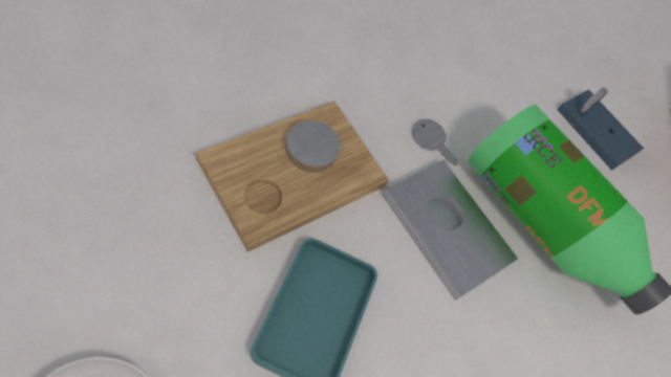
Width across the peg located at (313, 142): 3.8 cm
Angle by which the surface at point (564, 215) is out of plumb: 37°
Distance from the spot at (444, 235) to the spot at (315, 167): 10.3 cm
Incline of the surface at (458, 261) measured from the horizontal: 0°
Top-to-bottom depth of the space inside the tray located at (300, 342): 0.8 cm
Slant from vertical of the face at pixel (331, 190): 90°
